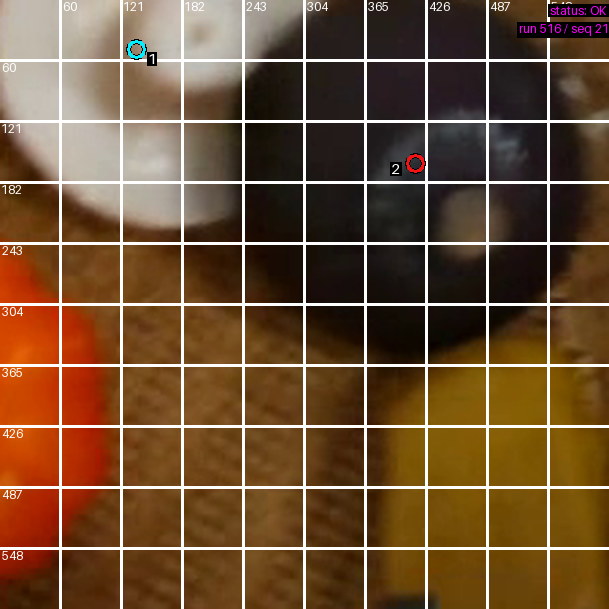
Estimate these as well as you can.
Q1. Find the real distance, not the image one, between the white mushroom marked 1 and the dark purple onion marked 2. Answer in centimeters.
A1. distance from the white mushroom marked 1 to the dark purple onion marked 2 is roughly 6.6 centimetres

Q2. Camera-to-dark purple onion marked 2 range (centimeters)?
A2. The dark purple onion marked 2 lies at roughly 33.9 centimetres from the camera.

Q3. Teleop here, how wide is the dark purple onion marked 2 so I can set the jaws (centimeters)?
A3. A gripper closing on the dark purple onion marked 2 needs an opening of about 7.8 centimetres.

